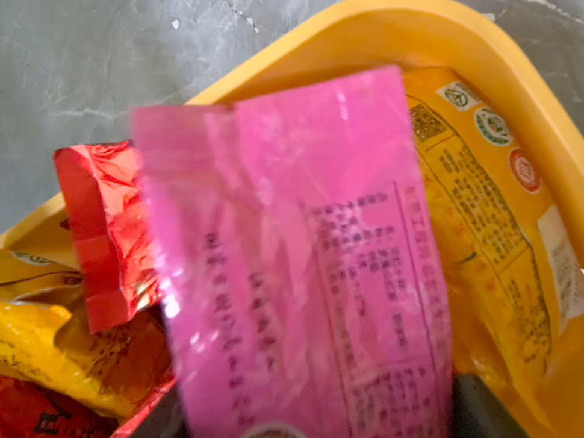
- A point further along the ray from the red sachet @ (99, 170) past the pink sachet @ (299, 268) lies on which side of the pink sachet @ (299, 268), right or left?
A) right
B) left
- A
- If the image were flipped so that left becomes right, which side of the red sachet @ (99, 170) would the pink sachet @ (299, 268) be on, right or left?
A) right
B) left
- B
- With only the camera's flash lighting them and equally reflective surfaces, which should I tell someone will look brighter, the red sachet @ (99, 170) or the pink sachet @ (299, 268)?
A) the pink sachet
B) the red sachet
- A
